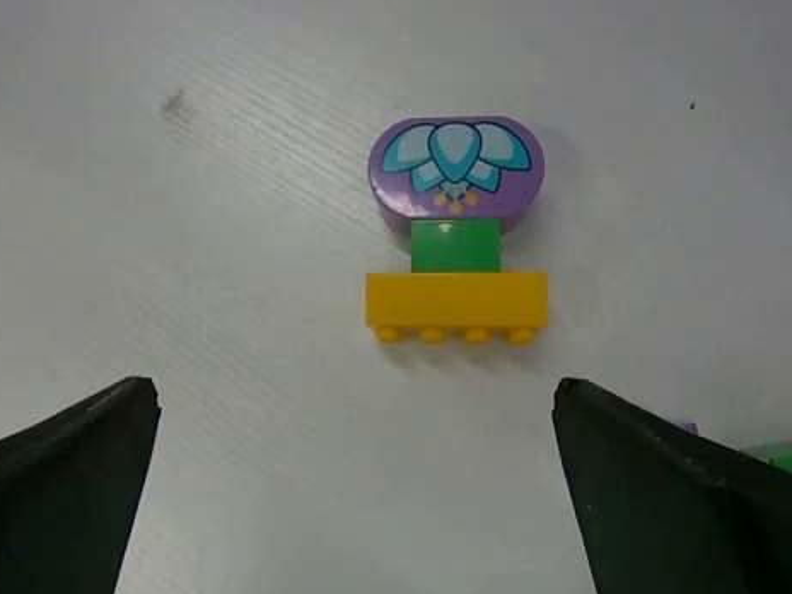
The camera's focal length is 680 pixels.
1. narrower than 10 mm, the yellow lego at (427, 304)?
No
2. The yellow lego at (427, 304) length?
Approx. 62 mm
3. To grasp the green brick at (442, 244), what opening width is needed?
Approx. 17 mm
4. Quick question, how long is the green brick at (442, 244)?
Approx. 30 mm
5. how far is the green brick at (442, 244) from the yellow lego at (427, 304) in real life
Approx. 22 mm
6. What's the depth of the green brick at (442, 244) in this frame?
Approx. 236 mm
